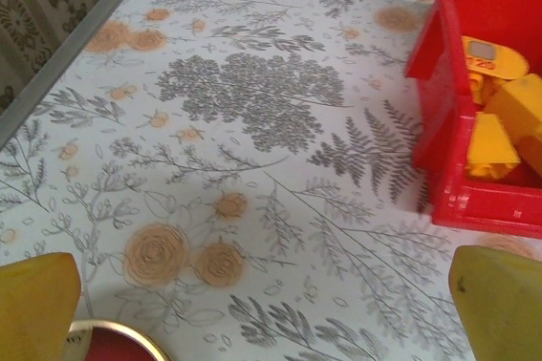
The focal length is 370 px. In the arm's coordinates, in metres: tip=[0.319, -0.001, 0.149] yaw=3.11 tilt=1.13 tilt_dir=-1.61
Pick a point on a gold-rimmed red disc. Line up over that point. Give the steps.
Gold-rimmed red disc: at (115, 345)
Spot straight below the gripper: (257, 353)
Offset right in the picture ≈ -0.068 m
Offset up in the picture ≈ -0.001 m
Picture right, in the arm's axes = (cos(yaw), sin(yaw)) = (cos(3.11), sin(3.11)) = (-1.000, 0.032)
Picture up, in the arm's axes = (-sin(yaw), cos(yaw)) = (-0.032, -1.000)
Move = offset right * picture right + offset up * picture up = -0.068 * (-1.000, 0.032) + (-0.001) * (-0.032, -1.000) = (0.068, -0.001) m
New position = tip + move = (0.319, -0.001) + (0.068, -0.001) = (0.387, -0.002) m
Distance to move = sqrt(0.068^2 + (-0.001)^2) = 0.068 m
Lined up before the move (within 0.02 m)? 0.068 >= 0.02, so no
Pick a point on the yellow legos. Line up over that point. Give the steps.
Yellow legos: at (511, 107)
Spot straight below the gripper: (257, 353)
Offset right in the picture ≈ 0.182 m
Offset up in the picture ≈ 0.148 m
Picture right, in the arm's axes = (cos(yaw), sin(yaw)) = (cos(3.11), sin(3.11)) = (-1.000, 0.032)
Picture up, in the arm's axes = (-sin(yaw), cos(yaw)) = (-0.032, -1.000)
Move = offset right * picture right + offset up * picture up = 0.182 * (-1.000, 0.032) + 0.148 * (-0.032, -1.000) = (-0.187, -0.142) m
New position = tip + move = (0.319, -0.001) + (-0.187, -0.142) = (0.132, -0.143) m
Distance to move = sqrt((-0.187)^2 + (-0.142)^2) = 0.235 m
Lined up before the move (within 0.02 m)? 0.235 >= 0.02, so no
